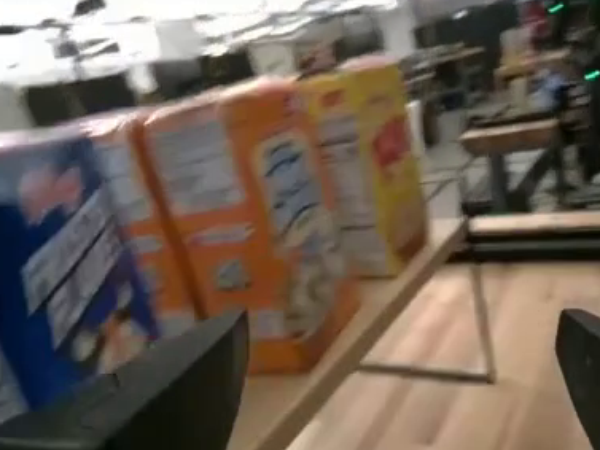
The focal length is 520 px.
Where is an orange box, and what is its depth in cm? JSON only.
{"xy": [229, 143], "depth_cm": 20.2}
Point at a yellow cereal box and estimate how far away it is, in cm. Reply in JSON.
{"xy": [357, 94], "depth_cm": 28.5}
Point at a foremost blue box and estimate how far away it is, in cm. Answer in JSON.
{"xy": [0, 310], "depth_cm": 12.3}
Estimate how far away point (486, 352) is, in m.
0.483
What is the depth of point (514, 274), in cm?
63.0
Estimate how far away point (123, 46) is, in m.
4.147
